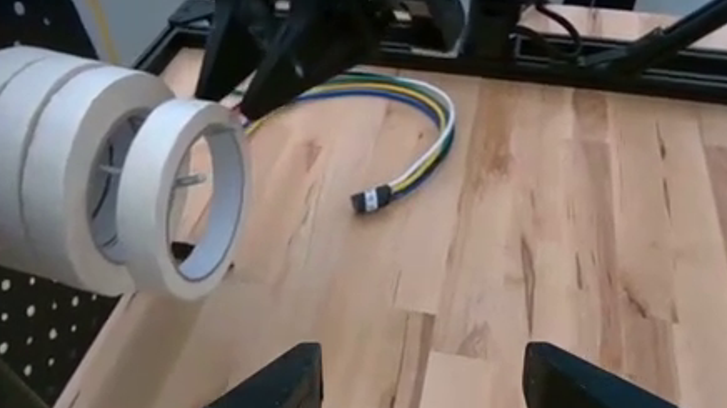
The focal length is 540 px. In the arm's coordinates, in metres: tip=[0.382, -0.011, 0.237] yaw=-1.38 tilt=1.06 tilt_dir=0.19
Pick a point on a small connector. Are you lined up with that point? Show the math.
Small connector: pixel (372, 199)
Where the gripper would land if lowered straight down: below the image
Offset right in the image ~ -0.019 m
Offset up in the image ~ 0.301 m
Image right, in the arm's axes = (cos(yaw), sin(yaw)) = (cos(-1.38), sin(-1.38)) = (0.190, -0.982)
Image up, in the arm's axes = (-sin(yaw), cos(yaw)) = (0.982, 0.190)
Move = offset right * image right + offset up * image up = -0.019 * (0.190, -0.982) + 0.301 * (0.982, 0.190) = (0.292, 0.076) m
Target = tip + move = (0.382, -0.011) + (0.292, 0.076) = (0.674, 0.065) m
Length of the move = sqrt(0.292**2 + 0.076**2) = 0.302 m
Lined up (within 0.02 m)? 0.302 >= 0.02, so no
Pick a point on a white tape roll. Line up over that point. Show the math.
White tape roll: pixel (187, 120)
Where the gripper would land if lowered straight down: below the image
Offset right in the image ~ -0.100 m
Offset up in the image ~ 0.161 m
Image right, in the arm's axes = (cos(yaw), sin(yaw)) = (cos(-1.38), sin(-1.38)) = (0.190, -0.982)
Image up, in the arm's axes = (-sin(yaw), cos(yaw)) = (0.982, 0.190)
Move = offset right * image right + offset up * image up = -0.100 * (0.190, -0.982) + 0.161 * (0.982, 0.190) = (0.139, 0.129) m
Target = tip + move = (0.382, -0.011) + (0.139, 0.129) = (0.521, 0.118) m
Length of the move = sqrt(0.139**2 + 0.129**2) = 0.190 m
Lined up to begin with (within 0.02 m)? 0.190 >= 0.02, so no
